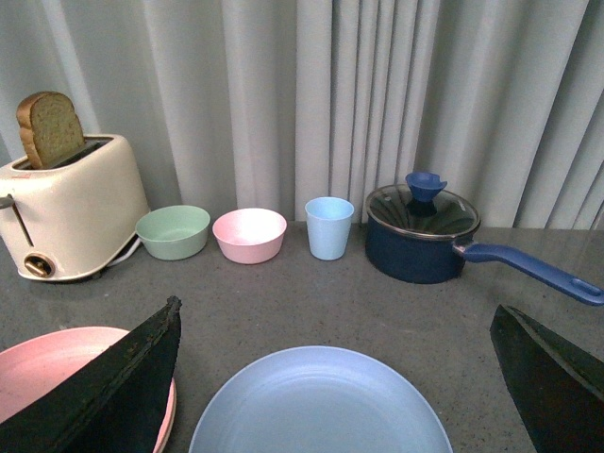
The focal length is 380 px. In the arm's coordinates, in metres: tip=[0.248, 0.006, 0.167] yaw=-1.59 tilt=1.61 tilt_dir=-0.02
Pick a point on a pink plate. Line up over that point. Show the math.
Pink plate: pixel (47, 369)
Going straight down, the gripper lands: below the image
Offset right in the image: about -0.286 m
Offset up in the image: about 0.203 m
Image right, in the arm's axes = (cos(yaw), sin(yaw)) = (cos(-1.59), sin(-1.59)) = (-0.019, -1.000)
Image up, in the arm's axes = (-sin(yaw), cos(yaw)) = (1.000, -0.019)
Move = offset right * image right + offset up * image up = -0.286 * (-0.019, -1.000) + 0.203 * (1.000, -0.019) = (0.208, 0.282) m
Goal = tip + move = (0.248, 0.006) + (0.208, 0.282) = (0.456, 0.288) m
Length of the move = sqrt(0.208^2 + 0.282^2) = 0.350 m
Already lined up (within 0.02 m)? 0.350 >= 0.02, so no
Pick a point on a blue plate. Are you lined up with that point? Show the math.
Blue plate: pixel (321, 407)
Going straight down, the gripper lands: below the image
Offset right in the image: about 0.004 m
Offset up in the image: about 0.171 m
Image right, in the arm's axes = (cos(yaw), sin(yaw)) = (cos(-1.59), sin(-1.59)) = (-0.019, -1.000)
Image up, in the arm's axes = (-sin(yaw), cos(yaw)) = (1.000, -0.019)
Move = offset right * image right + offset up * image up = 0.004 * (-0.019, -1.000) + 0.171 * (1.000, -0.019) = (0.171, -0.007) m
Goal = tip + move = (0.248, 0.006) + (0.171, -0.007) = (0.419, -0.001) m
Length of the move = sqrt(0.171^2 + (-0.007)^2) = 0.171 m
Lined up (within 0.02 m)? 0.171 >= 0.02, so no
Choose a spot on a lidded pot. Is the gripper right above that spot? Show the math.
Lidded pot: pixel (422, 237)
Going straight down, the gripper lands: below the image
Offset right in the image: about 0.146 m
Offset up in the image: about 0.362 m
Image right, in the arm's axes = (cos(yaw), sin(yaw)) = (cos(-1.59), sin(-1.59)) = (-0.019, -1.000)
Image up, in the arm's axes = (-sin(yaw), cos(yaw)) = (1.000, -0.019)
Move = offset right * image right + offset up * image up = 0.146 * (-0.019, -1.000) + 0.362 * (1.000, -0.019) = (0.359, -0.153) m
Goal = tip + move = (0.248, 0.006) + (0.359, -0.153) = (0.607, -0.147) m
Length of the move = sqrt(0.359^2 + (-0.153)^2) = 0.390 m
Lined up (within 0.02 m)? 0.390 >= 0.02, so no
